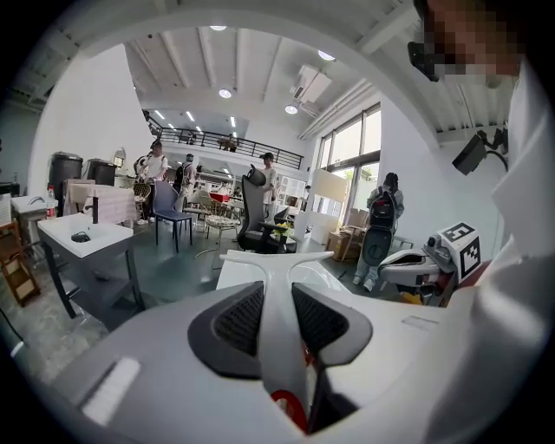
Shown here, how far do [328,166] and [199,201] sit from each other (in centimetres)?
468.5

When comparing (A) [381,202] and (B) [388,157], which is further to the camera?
(B) [388,157]

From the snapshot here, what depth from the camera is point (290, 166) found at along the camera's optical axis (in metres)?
6.33

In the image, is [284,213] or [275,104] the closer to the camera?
[284,213]

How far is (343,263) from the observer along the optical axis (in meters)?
2.29

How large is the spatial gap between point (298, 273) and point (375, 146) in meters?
4.01

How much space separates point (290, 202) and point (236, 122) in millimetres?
5347

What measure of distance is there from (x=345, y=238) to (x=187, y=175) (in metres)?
3.73

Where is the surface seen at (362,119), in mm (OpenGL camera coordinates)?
(2678, 3176, -3059)

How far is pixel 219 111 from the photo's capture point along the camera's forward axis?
5085 millimetres

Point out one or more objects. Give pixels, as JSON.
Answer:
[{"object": "white handle", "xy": [276, 296]}]

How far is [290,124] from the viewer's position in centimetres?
591.7

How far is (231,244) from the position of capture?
2.12 m

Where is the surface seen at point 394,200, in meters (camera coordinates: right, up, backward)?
(1.359, 0.229, -1.221)

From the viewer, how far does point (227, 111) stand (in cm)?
516.9

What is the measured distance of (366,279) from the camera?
1.44 m

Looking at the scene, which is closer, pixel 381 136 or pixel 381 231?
pixel 381 231

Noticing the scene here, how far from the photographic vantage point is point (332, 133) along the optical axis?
15.668 feet
